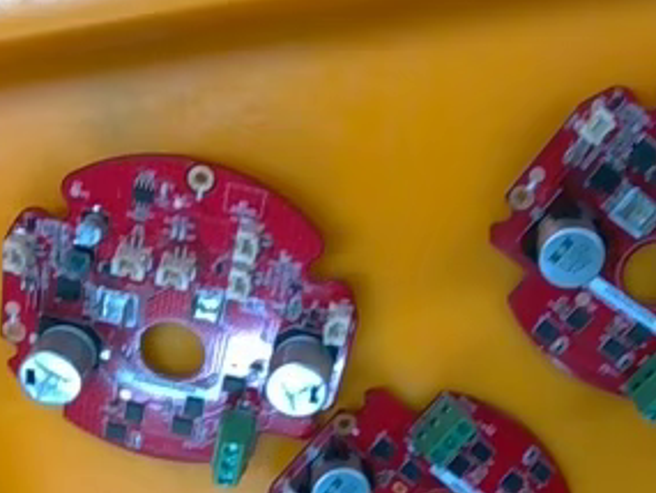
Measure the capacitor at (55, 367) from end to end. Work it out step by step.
Physical size ≈ 2.1 cm
Opposite edges: (37, 399), (80, 328)
Size in pixels = √((80 - 37)² + (399 - 328)²) = 83 px
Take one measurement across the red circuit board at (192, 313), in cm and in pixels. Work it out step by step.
Physical size ≈ 9.0 cm
Opposite edges: (3, 256), (344, 359)
Size in pixels = √((344 - 3)² + (359 - 256)²) = 356 px
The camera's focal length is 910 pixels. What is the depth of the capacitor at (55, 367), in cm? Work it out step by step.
Depth = focal length × physical size / size in pixels = 910 × 2.1 / 83 = 23.0 cm
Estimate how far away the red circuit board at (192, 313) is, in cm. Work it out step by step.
Depth = focal length × physical size / size in pixels = 910 × 9.0 / 356 = 23.0 cm
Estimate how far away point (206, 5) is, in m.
0.158
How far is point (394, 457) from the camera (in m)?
0.255
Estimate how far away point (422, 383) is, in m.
0.254
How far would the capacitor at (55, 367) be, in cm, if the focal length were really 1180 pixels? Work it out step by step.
Depth = focal length × physical size / size in pixels = 1180 × 2.1 / 83 = 29.9 cm
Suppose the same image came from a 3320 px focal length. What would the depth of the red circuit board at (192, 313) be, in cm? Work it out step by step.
Depth = focal length × physical size / size in pixels = 3320 × 9.0 / 356 = 83.9 cm
